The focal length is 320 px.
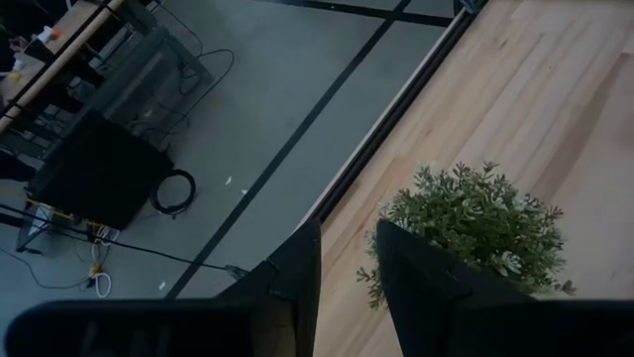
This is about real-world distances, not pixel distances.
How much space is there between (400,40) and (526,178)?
1837mm

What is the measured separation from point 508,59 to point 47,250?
11.510 ft

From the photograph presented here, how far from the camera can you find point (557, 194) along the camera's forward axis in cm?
44.0

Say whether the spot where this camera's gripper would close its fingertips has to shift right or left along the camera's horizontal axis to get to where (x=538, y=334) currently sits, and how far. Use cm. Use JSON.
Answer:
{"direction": "right", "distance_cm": 1.7}

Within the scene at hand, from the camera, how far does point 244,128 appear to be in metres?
2.30

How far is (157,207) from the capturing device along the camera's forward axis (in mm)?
2141

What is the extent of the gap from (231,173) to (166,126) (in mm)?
1034

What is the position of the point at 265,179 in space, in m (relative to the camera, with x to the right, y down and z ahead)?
(-0.330, -0.008, 1.993)

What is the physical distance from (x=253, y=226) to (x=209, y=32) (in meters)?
2.38

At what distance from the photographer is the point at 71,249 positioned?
8.368 feet

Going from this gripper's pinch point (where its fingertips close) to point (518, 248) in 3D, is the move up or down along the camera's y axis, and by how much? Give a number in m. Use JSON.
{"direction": "down", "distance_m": 0.038}

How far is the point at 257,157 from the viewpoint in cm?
210.2

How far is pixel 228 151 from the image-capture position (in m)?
2.26

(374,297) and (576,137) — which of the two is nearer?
(374,297)

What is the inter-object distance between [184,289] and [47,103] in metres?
1.49

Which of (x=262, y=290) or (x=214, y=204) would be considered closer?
(x=262, y=290)

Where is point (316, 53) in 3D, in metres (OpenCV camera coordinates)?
(-0.020, -0.952, 2.377)

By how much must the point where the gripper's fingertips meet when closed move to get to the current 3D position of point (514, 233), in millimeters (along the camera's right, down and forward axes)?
(158, 26, 164)

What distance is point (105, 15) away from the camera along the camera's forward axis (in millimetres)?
2060

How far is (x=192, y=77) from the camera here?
9.729ft

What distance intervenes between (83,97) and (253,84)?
3.873ft

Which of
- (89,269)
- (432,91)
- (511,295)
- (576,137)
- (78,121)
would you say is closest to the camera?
(511,295)

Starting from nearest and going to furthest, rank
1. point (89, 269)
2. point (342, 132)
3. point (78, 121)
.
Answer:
1. point (342, 132)
2. point (78, 121)
3. point (89, 269)

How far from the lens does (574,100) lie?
19.17 inches

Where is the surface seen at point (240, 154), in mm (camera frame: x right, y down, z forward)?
(-539, -185, 2190)

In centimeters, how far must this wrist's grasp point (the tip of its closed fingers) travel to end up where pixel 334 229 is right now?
46.7

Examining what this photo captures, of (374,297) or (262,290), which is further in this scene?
(374,297)
